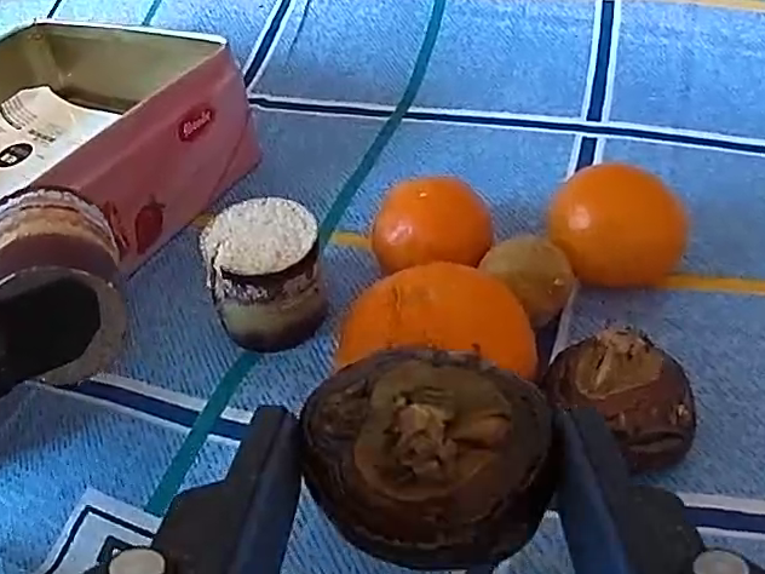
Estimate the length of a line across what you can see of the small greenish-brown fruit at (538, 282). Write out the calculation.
Physical size ≈ 2.5 cm
Opposite edges: (506, 240), (563, 315)
Size in the image = sqrt((563 - 506)^2 + (315 - 240)^2) = 94 px
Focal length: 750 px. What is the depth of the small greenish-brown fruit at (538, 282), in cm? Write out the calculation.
Depth = focal length * physical size / size in the image = 750 * 2.5 / 94 = 19.9 cm
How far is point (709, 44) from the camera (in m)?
0.294
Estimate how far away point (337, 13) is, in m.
0.342
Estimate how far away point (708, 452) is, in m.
0.163
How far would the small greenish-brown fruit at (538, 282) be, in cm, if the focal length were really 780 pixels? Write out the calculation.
Depth = focal length * physical size / size in the image = 780 * 2.5 / 94 = 20.7 cm
